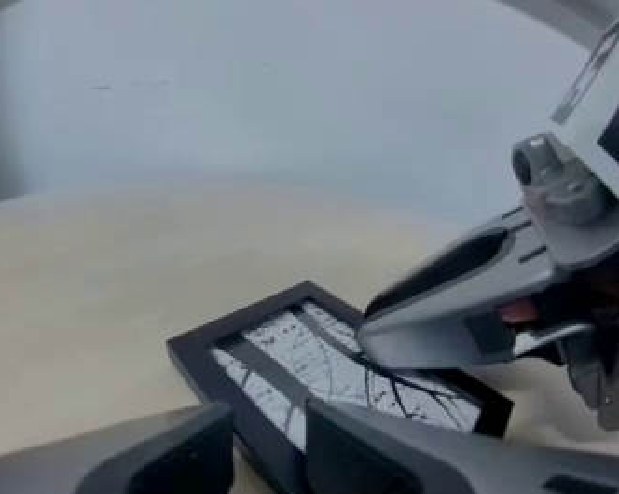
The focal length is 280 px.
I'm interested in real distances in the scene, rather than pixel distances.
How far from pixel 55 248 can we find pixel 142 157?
0.521 meters

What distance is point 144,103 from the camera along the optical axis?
62.5cm

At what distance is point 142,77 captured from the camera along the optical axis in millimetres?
599

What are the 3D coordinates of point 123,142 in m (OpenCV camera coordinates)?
(-0.508, -0.305, 0.658)

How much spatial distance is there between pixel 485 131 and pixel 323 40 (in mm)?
487

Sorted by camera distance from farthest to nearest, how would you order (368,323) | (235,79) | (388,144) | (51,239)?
(388,144) → (235,79) → (51,239) → (368,323)

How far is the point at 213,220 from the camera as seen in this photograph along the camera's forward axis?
1.250 ft

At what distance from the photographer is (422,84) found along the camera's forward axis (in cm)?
65.6

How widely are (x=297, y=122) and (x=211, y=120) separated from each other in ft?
0.716

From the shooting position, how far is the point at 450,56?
63.2 cm

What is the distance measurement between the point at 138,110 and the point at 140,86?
0.066m

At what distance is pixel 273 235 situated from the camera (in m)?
0.348

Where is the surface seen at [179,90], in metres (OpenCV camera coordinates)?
(-0.318, -0.411, 0.623)

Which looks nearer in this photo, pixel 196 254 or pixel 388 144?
pixel 196 254

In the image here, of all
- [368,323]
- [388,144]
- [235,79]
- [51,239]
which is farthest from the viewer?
[388,144]

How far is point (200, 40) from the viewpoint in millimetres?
580

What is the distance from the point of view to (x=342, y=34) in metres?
0.602

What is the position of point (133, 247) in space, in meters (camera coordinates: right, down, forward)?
(-0.199, -0.002, 0.279)

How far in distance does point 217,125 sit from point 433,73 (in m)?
0.567

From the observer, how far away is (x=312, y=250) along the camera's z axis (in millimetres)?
322

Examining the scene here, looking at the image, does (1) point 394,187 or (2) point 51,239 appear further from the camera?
(1) point 394,187

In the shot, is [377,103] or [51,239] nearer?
[51,239]

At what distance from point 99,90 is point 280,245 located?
2.440ft
